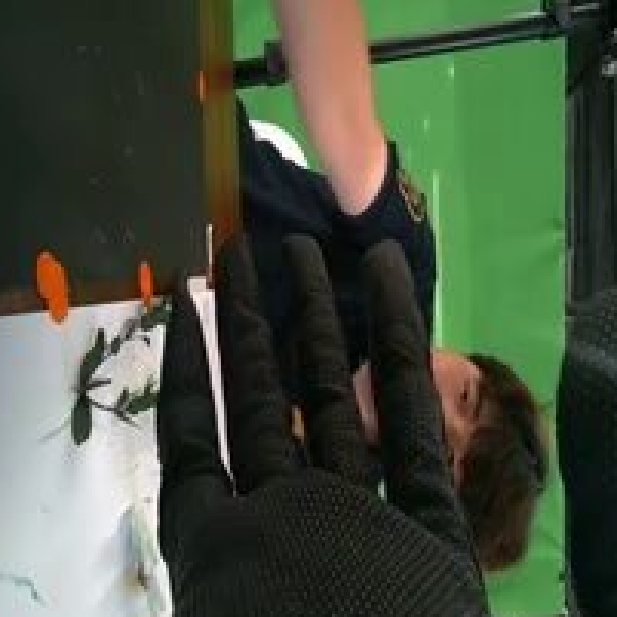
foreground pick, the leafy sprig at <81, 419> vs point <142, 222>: the leafy sprig at <81, 419>
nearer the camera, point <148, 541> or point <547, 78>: point <148, 541>
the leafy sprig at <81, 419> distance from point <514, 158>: 150 cm
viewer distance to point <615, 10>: 47 cm
